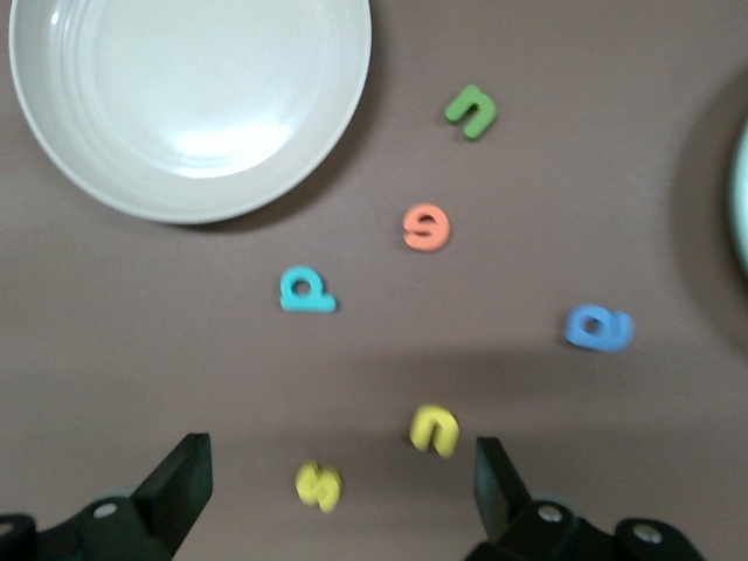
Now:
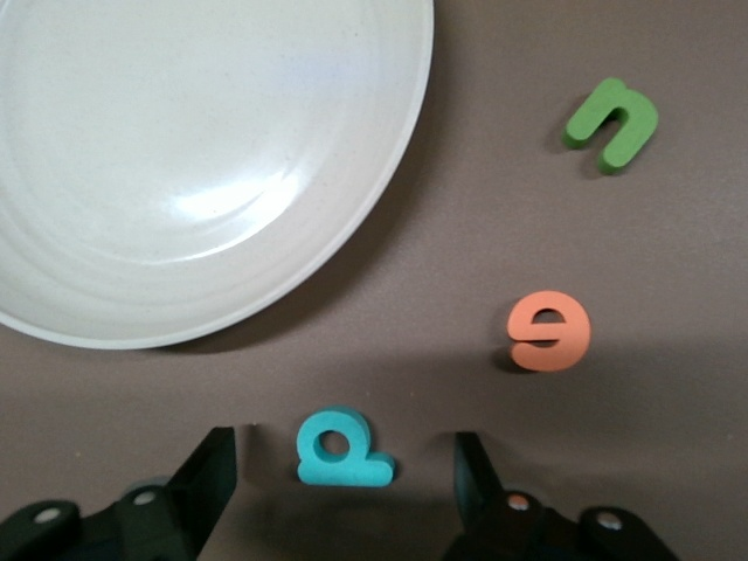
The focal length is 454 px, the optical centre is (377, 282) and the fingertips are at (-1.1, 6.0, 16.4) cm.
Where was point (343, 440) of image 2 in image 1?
[307, 285]
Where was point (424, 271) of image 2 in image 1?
[360, 191]
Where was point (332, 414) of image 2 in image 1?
[301, 267]
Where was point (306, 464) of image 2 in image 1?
[286, 298]
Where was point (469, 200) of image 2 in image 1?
[389, 151]
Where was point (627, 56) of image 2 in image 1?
[485, 71]
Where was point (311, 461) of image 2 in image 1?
[288, 296]
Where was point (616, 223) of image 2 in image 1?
[469, 170]
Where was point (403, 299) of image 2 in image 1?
[347, 207]
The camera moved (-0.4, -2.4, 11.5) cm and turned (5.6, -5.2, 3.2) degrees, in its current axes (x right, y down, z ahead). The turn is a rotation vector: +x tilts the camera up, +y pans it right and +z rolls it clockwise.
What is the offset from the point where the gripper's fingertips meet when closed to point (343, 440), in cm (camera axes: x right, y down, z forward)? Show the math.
In image 1: (307, 285)
Lens distortion: small
Corrected for the turn = (307, 285) rotated by (-5.6, 5.2, -3.2) degrees = (350, 332)
Parallax in y = 332 - 440 = -108 px
Pixels from centre = 332 - 282 = 50 px
Depth = (focal length * move down - pixels from centre * move ahead) / parallax = (454 * (-2.4) - 50 * 11.5) / (-108) = (-1089.6 - 575) / (-108) = -1664.6 / (-108) = 15.4 cm
Right of the camera = (x - centre x) * depth / focal length = (343 - 377) * 15.4 / 454 = -1.2 cm
Down from the camera = (y - centre y) * depth / focal length = (440 - 282) * 15.4 / 454 = 5.4 cm
Offset = (right, down, depth) - fingertips = (-1.2, 5.4, 15.4) - (-1.1, 6.0, 16.4) = (-0.1, -0.6, -1.0) cm
If I closed now, would that point be between the fingertips? yes
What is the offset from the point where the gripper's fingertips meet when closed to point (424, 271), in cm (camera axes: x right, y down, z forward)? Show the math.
In image 1: (360, 191)
Lens distortion: small
Corrected for the turn = (360, 191) rotated by (-5.6, 5.2, -3.2) degrees = (397, 236)
Parallax in y = 236 - 271 = -35 px
Pixels from centre = 236 - 282 = -46 px
Depth = (focal length * move down - pixels from centre * move ahead) / parallax = (454 * (-2.4) - (-46) * 11.5) / (-35) = (-1089.6 - (-529)) / (-35) = -560.6 / (-35) = 16.0 cm
Right of the camera = (x - centre x) * depth / focal length = (424 - 377) * 16.0 / 454 = 1.7 cm
Down from the camera = (y - centre y) * depth / focal length = (271 - 282) * 16.0 / 454 = -0.4 cm
Offset = (right, down, depth) - fingertips = (1.7, -0.4, 16.0) - (-1.1, 6.0, 16.4) = (2.8, -6.4, -0.4) cm
If I closed now, would that point be between the fingertips? no
